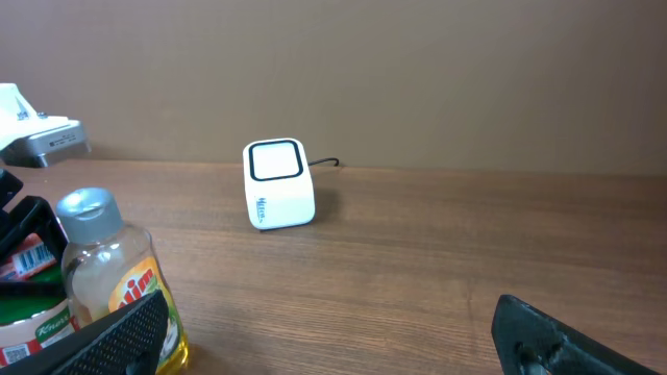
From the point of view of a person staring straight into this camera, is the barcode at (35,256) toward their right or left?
right
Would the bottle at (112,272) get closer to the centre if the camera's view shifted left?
yes
